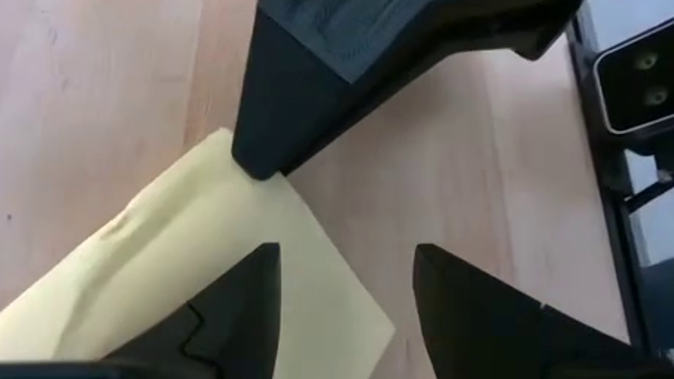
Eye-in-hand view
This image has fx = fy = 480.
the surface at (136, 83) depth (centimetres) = 12.6
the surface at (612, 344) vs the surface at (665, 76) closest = surface at (612, 344)
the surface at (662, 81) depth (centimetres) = 20.8
